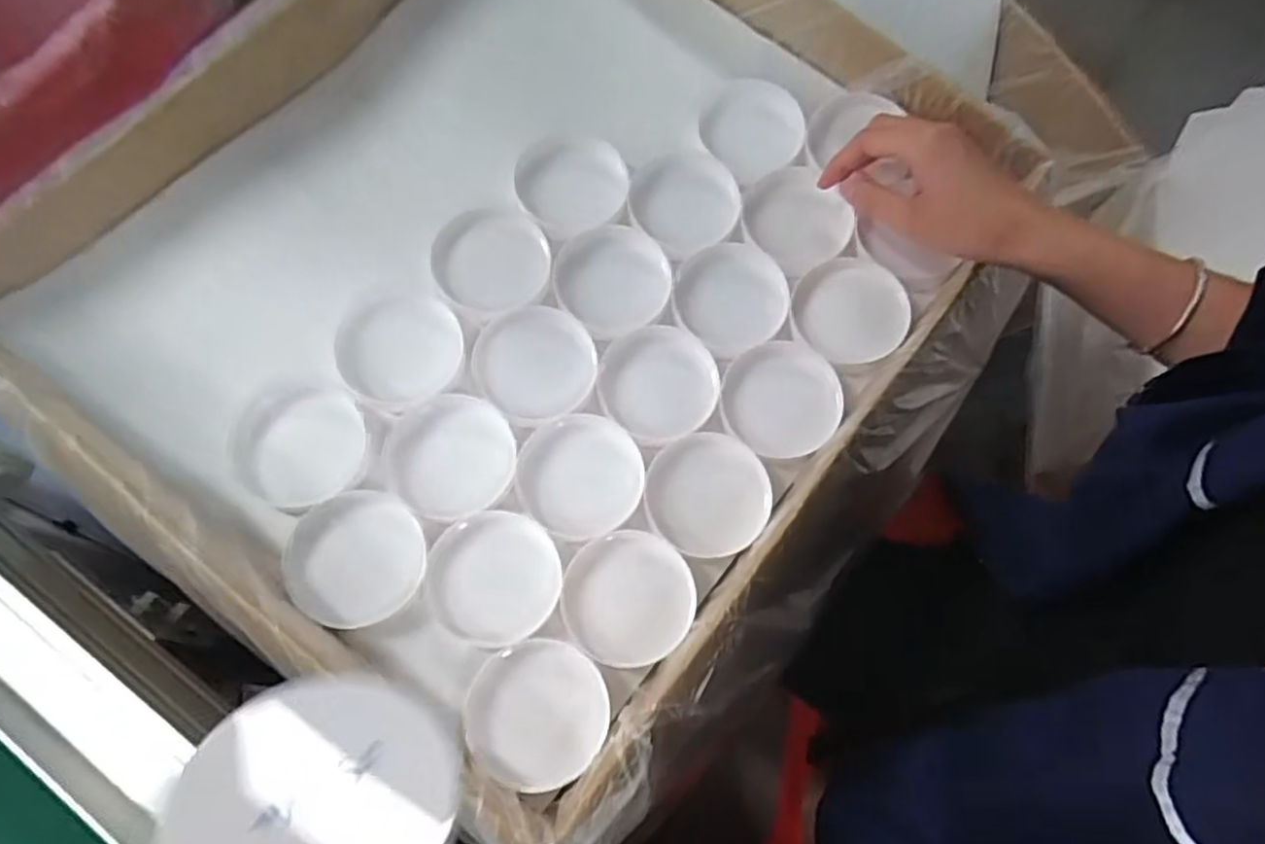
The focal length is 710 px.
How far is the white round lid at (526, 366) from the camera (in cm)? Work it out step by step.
Endpoints: (469, 366), (598, 366)
Actual size ≈ 8.2 cm
Size in the image = 598 - 469 = 129 px
Depth = focal length · actual size / size in the image = 710 · 8.2 / 129 = 45.1 cm
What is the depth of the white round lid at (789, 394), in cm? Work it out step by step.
Endpoints: (721, 401), (843, 401)
Actual size ≈ 7.8 cm
Size in the image = 843 - 721 = 122 px
Depth = focal length · actual size / size in the image = 710 · 7.8 / 122 = 45.4 cm
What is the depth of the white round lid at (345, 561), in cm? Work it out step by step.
Endpoints: (282, 560), (427, 560)
Actual size ≈ 8.3 cm
Size in the image = 427 - 282 = 145 px
Depth = focal length · actual size / size in the image = 710 · 8.3 / 145 = 40.6 cm
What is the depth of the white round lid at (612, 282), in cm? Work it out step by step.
Endpoints: (552, 280), (672, 280)
Actual size ≈ 8.0 cm
Size in the image = 672 - 552 = 120 px
Depth = focal length · actual size / size in the image = 710 · 8.0 / 120 = 47.3 cm
